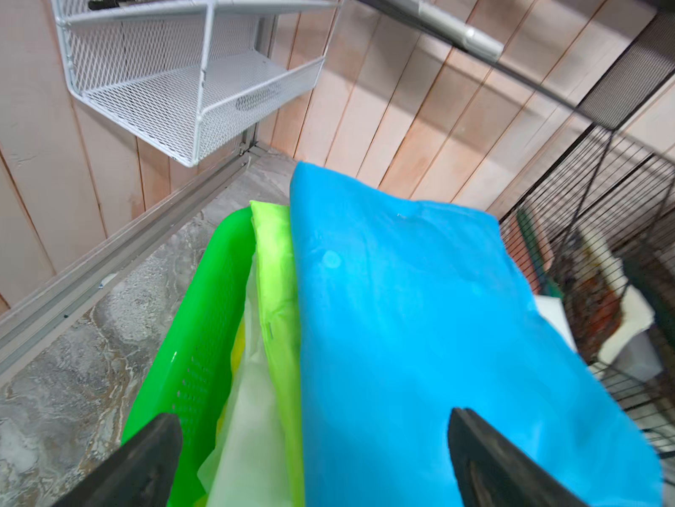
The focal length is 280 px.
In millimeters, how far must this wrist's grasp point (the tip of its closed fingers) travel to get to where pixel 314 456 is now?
45

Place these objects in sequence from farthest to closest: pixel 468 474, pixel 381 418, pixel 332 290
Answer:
1. pixel 332 290
2. pixel 381 418
3. pixel 468 474

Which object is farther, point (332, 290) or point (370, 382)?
point (332, 290)

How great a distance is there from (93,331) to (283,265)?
194 millimetres

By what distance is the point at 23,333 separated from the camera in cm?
24.1

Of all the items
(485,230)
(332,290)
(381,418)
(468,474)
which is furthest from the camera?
(485,230)

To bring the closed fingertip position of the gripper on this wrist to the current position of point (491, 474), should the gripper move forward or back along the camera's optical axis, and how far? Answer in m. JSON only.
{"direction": "back", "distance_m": 0.019}

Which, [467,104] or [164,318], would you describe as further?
[467,104]

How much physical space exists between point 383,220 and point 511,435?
0.482ft

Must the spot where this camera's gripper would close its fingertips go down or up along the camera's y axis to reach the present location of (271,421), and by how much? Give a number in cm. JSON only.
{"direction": "down", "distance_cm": 4.0}

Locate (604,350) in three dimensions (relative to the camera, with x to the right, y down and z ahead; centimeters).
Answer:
(33.1, 11.3, 37.9)

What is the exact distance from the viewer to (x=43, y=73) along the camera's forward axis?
0.213 meters

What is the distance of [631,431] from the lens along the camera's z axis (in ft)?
0.562

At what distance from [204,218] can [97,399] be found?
22.7 centimetres

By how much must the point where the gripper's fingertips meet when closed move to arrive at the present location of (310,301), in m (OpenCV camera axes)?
(-0.009, -0.025, 0.070)

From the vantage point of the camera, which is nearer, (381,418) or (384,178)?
(381,418)

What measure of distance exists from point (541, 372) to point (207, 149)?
0.295 meters

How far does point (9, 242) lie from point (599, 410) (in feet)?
1.546

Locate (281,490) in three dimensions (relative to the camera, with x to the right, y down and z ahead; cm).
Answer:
(-2.9, 11.4, 14.3)

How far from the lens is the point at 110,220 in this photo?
1.140 feet

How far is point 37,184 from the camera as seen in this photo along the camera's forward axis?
24.4 centimetres

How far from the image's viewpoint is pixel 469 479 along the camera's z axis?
8.4 centimetres

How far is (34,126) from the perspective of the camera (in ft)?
0.733

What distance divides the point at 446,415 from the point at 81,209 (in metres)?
0.399

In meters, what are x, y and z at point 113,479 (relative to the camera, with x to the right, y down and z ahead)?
(-0.052, 0.049, 0.061)

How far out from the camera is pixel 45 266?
28.5 cm

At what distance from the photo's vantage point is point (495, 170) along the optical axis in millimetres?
529
